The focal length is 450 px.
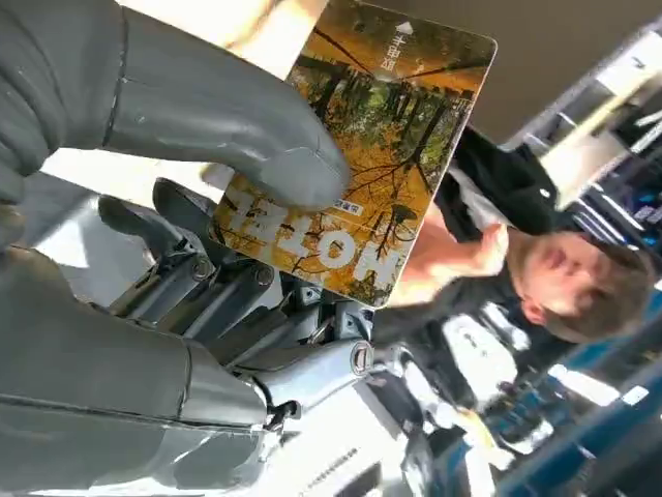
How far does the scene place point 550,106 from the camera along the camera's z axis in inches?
12.26

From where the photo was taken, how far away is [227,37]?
41.6cm

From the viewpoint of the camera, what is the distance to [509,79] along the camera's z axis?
33.6 centimetres

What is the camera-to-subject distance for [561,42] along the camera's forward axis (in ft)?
1.079

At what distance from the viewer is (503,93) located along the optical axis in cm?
33.4

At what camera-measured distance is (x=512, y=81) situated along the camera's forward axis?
0.334 m
